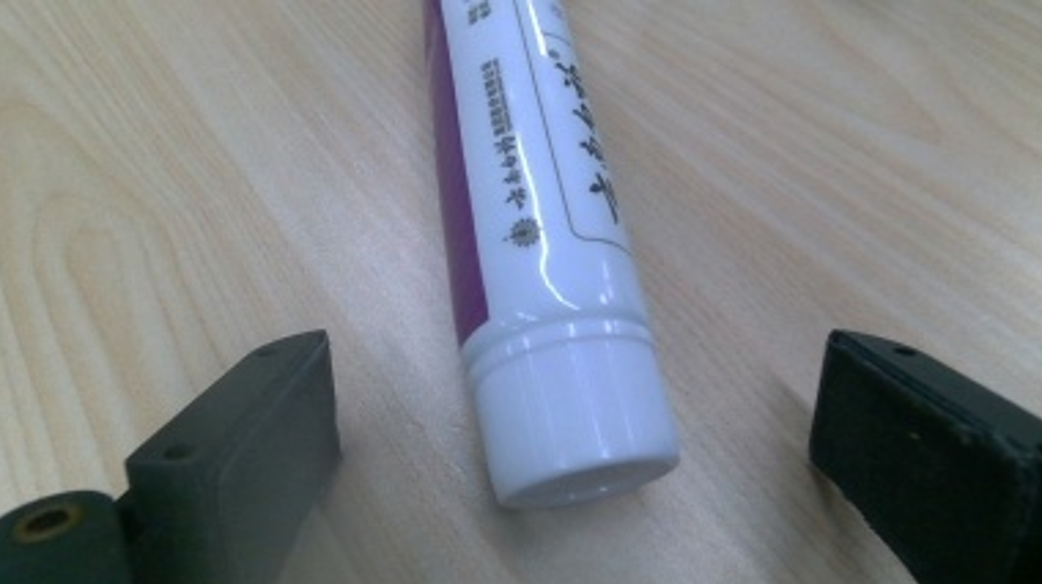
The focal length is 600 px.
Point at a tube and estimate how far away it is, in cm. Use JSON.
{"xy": [574, 418], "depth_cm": 7.8}
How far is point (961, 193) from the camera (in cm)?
13.0
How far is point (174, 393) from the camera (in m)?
0.109
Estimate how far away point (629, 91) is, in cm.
14.5
